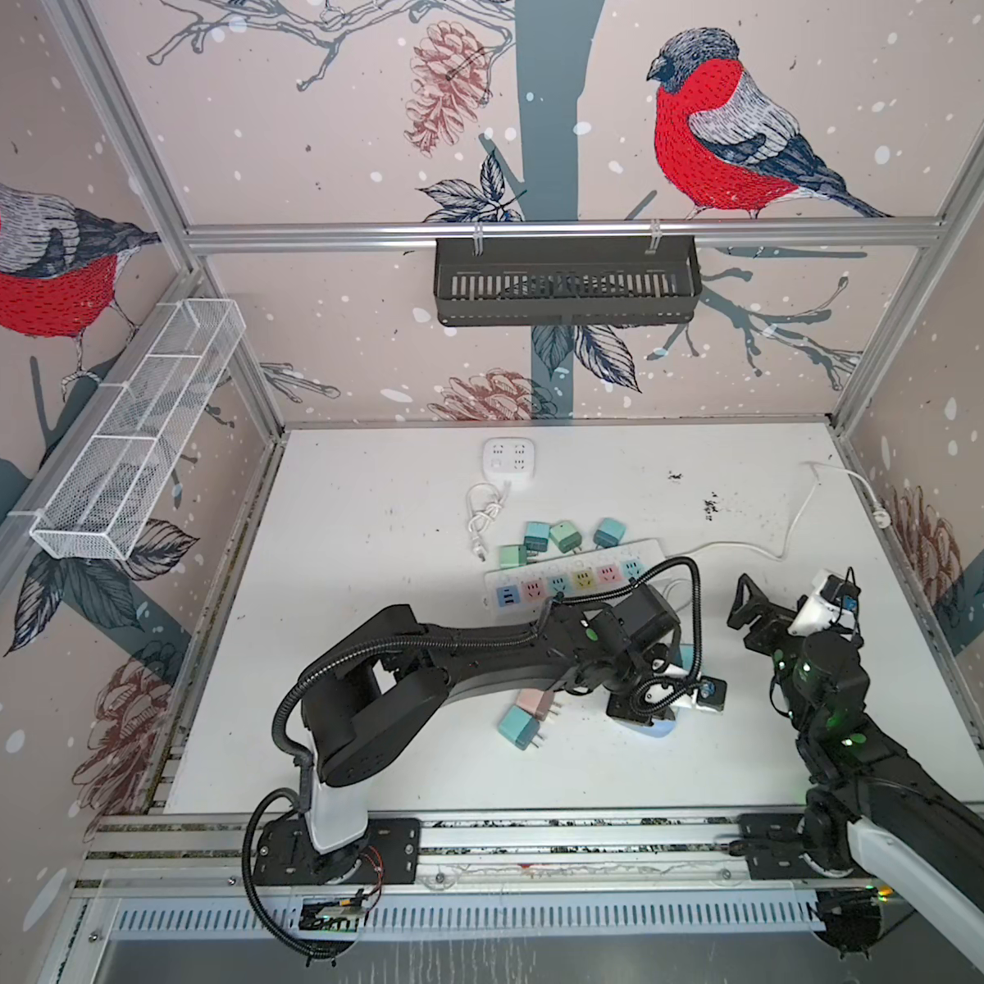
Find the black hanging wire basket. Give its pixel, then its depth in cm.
(480, 282), 95.8 cm
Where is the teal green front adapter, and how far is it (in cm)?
(524, 730), 82.2 cm
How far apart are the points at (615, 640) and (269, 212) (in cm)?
81.9
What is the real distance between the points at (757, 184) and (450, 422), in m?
0.713
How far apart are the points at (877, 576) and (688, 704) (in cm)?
51.3
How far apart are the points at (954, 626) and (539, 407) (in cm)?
82.1
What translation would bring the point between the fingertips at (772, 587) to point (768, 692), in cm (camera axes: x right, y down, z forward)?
-3.3, 12.4, -6.9
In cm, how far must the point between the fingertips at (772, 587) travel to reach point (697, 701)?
23.7
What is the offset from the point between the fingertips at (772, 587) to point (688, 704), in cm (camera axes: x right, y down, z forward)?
-15.7, 11.2, -14.1
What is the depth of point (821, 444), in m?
1.206
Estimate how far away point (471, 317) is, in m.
0.931
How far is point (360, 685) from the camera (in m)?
0.494
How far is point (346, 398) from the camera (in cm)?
123.7
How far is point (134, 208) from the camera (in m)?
0.879
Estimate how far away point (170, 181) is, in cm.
89.3
